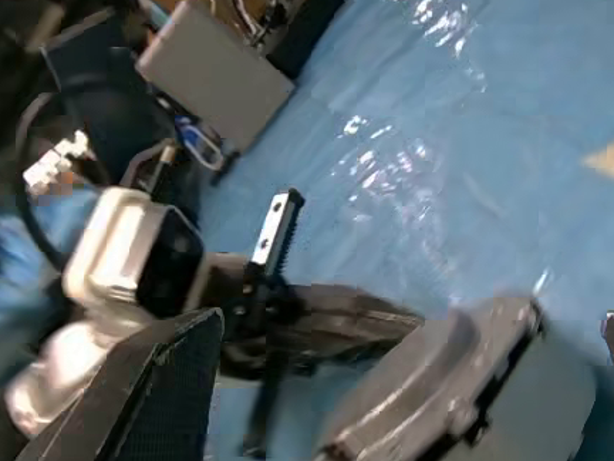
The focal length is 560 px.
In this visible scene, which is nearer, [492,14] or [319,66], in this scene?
[492,14]

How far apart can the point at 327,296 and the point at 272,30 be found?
744mm

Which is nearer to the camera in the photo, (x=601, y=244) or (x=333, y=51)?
(x=601, y=244)

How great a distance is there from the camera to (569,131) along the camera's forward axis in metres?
0.249

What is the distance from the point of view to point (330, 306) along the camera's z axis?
0.765 feet

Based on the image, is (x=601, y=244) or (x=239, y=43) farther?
(x=239, y=43)

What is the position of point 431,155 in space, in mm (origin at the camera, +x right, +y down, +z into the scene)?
(77, -45, 345)

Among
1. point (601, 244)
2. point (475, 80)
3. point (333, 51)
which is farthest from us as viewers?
point (333, 51)

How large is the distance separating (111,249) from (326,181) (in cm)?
26.7

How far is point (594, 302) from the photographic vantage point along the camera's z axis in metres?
0.182

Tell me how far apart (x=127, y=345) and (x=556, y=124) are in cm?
23.8

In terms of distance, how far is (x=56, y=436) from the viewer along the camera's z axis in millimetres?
66

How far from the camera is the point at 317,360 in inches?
9.64

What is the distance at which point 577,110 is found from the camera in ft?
0.831

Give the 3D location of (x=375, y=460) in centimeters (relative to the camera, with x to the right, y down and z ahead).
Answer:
(1.6, 5.5, 12.9)

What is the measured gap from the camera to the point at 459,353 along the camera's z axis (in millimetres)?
136

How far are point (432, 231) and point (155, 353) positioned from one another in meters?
0.229

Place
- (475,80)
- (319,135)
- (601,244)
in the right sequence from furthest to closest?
(319,135) → (475,80) → (601,244)

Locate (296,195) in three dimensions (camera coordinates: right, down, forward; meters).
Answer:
(-0.005, -0.016, 0.271)

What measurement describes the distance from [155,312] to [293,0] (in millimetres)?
792

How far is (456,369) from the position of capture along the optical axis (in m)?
0.133

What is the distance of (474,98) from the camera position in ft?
1.132

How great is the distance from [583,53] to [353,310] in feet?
0.588
